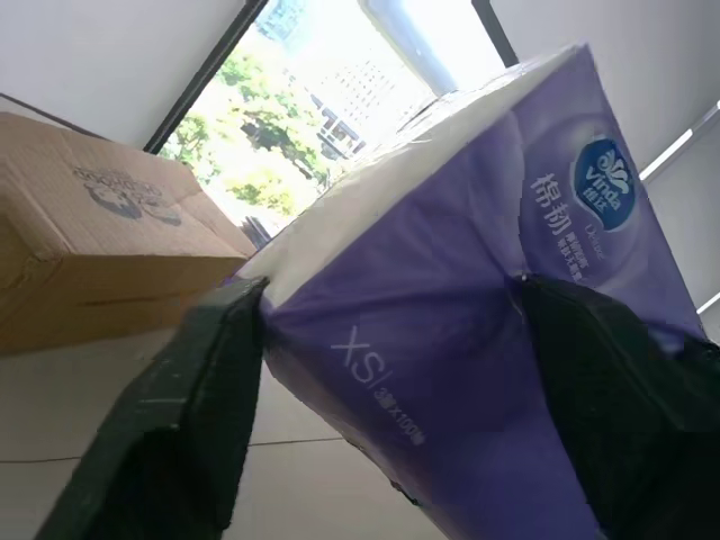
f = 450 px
distance from the surface at (678,390) to the surface at (420,178): 5.6 centimetres
depth at the surface at (678,390): 6.1 centimetres
the surface at (453,153) depth estimate: 9.1 centimetres
excess range of the surface at (205,230) relative to the surface at (420,178): 25.3 centimetres
line length the surface at (503,356) to the surface at (117,286): 22.9 centimetres
the surface at (453,153) → the surface at (225,311) length: 5.4 centimetres
the surface at (225,311) observed depth: 7.6 centimetres
the surface at (117,286) distance to camera: 25.1 centimetres
